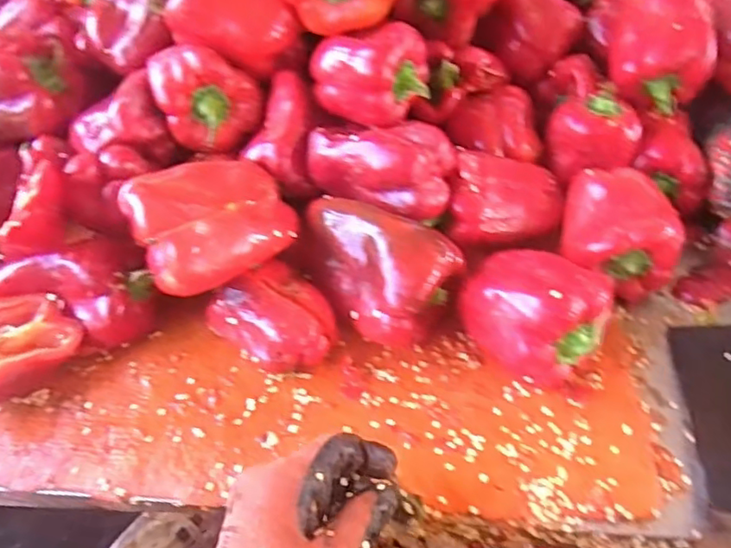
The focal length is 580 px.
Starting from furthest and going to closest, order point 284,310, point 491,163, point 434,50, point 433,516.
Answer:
point 434,50 → point 491,163 → point 284,310 → point 433,516

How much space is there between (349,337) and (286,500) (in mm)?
166

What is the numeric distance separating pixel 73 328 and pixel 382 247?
0.751ft

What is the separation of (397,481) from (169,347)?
200mm

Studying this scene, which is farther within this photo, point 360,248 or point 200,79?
point 200,79

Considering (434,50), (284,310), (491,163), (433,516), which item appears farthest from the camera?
(434,50)

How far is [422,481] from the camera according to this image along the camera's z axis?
35.9 cm

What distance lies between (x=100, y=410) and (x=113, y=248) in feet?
0.384

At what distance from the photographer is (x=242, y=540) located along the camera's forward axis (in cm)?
26.9

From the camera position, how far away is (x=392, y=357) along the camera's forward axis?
42.4 centimetres

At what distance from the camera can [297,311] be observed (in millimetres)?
393

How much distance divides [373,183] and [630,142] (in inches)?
8.39

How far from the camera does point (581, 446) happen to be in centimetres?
37.0

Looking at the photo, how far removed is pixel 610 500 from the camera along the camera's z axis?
1.139 feet

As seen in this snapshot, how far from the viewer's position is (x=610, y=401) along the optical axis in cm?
39.1

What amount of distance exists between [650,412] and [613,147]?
0.686ft

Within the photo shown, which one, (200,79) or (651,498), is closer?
(651,498)

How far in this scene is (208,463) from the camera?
37.4 centimetres

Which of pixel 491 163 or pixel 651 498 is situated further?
pixel 491 163

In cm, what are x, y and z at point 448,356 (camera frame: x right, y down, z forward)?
(6.0, 6.0, 42.1)

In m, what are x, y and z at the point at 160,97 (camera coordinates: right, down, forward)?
(-0.160, -0.138, 0.466)

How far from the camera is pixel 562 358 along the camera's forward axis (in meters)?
0.378

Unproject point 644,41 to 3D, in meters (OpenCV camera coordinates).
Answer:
(0.229, -0.190, 0.475)
